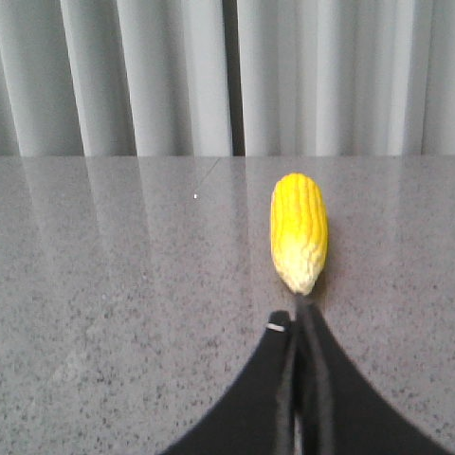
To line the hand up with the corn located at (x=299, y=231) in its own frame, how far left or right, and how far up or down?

Shift 3 millimeters right and 59 millimeters down.

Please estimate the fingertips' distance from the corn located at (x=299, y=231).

Distance is 224 millimeters.

